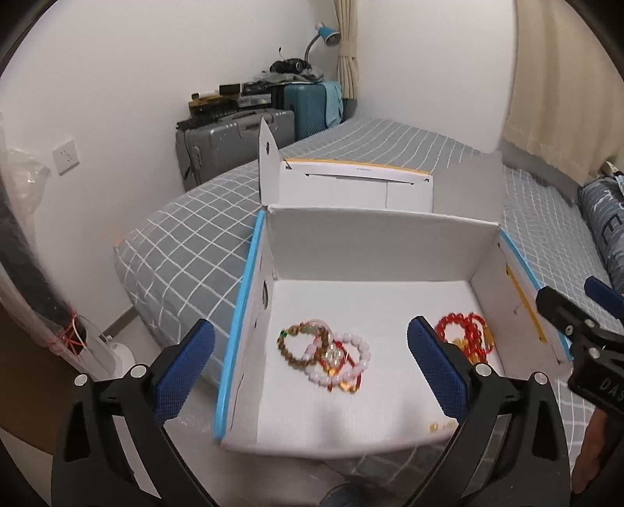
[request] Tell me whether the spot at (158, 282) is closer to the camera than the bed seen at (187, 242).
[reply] yes
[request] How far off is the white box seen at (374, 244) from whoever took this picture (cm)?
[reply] around 29.3 centimeters
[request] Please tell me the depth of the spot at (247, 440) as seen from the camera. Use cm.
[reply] around 15.1 centimeters
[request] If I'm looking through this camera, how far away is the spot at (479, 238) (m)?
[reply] around 0.281 meters
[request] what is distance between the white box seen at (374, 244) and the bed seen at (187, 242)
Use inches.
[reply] around 12.3 inches
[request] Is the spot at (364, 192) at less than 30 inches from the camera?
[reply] yes
